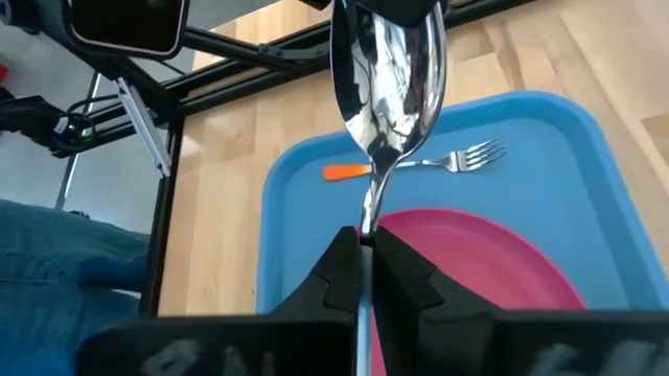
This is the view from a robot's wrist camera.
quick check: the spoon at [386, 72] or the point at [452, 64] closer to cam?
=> the spoon at [386, 72]
